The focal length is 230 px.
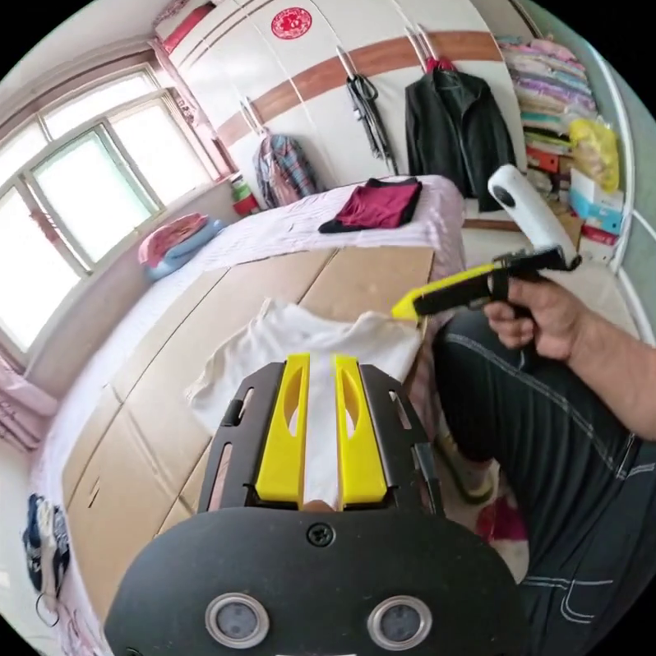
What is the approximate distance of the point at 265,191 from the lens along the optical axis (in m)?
2.55

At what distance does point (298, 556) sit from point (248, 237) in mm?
1759

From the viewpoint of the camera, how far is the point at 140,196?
2145 mm

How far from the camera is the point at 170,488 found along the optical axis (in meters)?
0.35

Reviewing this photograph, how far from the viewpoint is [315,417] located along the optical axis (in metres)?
0.36

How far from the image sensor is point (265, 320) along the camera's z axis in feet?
1.87

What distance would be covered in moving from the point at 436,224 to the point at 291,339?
0.65 meters

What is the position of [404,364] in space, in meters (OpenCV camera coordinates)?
(0.122, 0.056, 0.357)

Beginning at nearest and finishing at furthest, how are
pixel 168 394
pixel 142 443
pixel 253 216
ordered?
pixel 142 443 < pixel 168 394 < pixel 253 216

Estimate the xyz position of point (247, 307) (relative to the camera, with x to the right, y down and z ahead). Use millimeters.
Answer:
(-267, -73, 741)

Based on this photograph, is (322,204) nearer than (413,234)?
No

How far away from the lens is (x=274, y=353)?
48.4cm

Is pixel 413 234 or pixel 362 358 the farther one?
pixel 413 234

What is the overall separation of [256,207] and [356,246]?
297.4 centimetres

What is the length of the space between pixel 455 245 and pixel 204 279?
1.23 m

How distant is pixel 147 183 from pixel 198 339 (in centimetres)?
308.7

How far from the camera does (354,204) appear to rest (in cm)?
103.2

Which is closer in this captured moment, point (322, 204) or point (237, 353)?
point (237, 353)

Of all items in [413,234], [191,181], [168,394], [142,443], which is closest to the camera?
[142,443]

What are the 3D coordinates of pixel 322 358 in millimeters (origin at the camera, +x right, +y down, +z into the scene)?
(-10, 56, 421)

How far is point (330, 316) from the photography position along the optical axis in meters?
0.55

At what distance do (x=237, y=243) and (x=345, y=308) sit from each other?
53.64 inches

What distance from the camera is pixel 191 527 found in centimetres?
3.8
